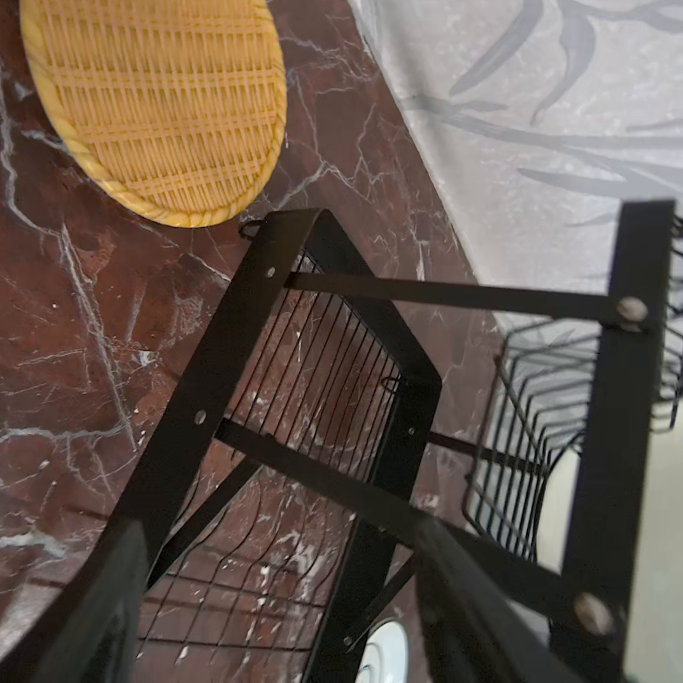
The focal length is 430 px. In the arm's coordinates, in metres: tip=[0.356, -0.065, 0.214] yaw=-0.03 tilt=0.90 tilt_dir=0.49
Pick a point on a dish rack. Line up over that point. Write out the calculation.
Dish rack: pixel (240, 575)
Going straight down, the gripper lands at: (6, 384)
Error right in the picture ≈ 0.168 m
Error up in the picture ≈ -0.188 m
Picture right, in the arm's axes = (cos(yaw), sin(yaw)) = (cos(-0.03), sin(-0.03)) = (1.000, -0.030)
Picture up, in the arm's axes = (-sin(yaw), cos(yaw)) = (0.030, 1.000)
Move = error right × picture right + error up × picture up = 0.168 × (1.000, -0.030) + (-0.188) × (0.030, 1.000) = (0.162, -0.193) m
Target = tip + move = (0.356, -0.065) + (0.162, -0.193) = (0.518, -0.258) m
Distance to move = √(0.162² + (-0.193)²) = 0.252 m
Lined up before moving (within 0.02 m)? 0.252 ≥ 0.02, so no
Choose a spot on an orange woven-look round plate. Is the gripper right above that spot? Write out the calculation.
Orange woven-look round plate: pixel (147, 21)
Going straight down, the gripper lands at: (6, 384)
Error right in the picture ≈ 0.078 m
Error up in the picture ≈ 0.195 m
Picture right, in the arm's axes = (cos(yaw), sin(yaw)) = (cos(-0.03), sin(-0.03)) = (1.000, -0.030)
Picture up, in the arm's axes = (-sin(yaw), cos(yaw)) = (0.030, 1.000)
Move = error right × picture right + error up × picture up = 0.078 × (1.000, -0.030) + 0.195 × (0.030, 1.000) = (0.084, 0.193) m
Target = tip + move = (0.356, -0.065) + (0.084, 0.193) = (0.440, 0.128) m
Distance to move = √(0.084² + 0.193²) = 0.210 m
Lined up (within 0.02 m)? 0.210 ≥ 0.02, so no
